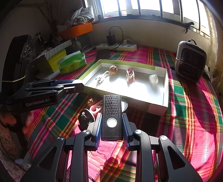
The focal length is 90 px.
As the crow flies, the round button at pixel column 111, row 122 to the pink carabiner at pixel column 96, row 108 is 90 millimeters.
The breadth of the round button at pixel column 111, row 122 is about 13 millimeters.
